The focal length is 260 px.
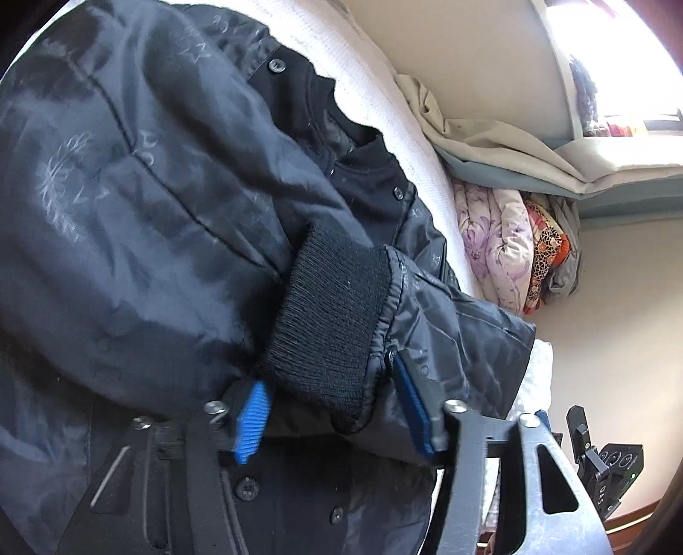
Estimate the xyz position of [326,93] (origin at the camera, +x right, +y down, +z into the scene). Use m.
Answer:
(-0.006, -0.193, 0.205)

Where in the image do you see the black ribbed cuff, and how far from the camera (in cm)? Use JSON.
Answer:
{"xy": [329, 325], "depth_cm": 11.2}

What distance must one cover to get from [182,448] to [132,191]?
0.274ft

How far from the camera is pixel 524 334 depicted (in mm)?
194

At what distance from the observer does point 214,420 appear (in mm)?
66

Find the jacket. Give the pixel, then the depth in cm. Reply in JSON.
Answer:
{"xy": [128, 214], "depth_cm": 6.5}

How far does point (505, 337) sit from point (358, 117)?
33.4cm

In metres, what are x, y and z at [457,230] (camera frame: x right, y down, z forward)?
(0.321, -0.153, 0.612)

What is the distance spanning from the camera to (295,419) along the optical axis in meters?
0.111

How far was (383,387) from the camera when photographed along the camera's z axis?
11.9 centimetres

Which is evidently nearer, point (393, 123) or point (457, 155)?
point (393, 123)

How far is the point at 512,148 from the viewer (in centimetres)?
57.4

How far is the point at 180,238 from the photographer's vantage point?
0.263 feet

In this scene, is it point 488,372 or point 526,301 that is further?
point 526,301

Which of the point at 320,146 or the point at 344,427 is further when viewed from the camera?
the point at 320,146

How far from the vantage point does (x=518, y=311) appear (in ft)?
2.483

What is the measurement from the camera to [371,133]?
277 mm

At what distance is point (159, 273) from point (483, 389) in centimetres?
23.1

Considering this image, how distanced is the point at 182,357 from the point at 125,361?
0.069ft
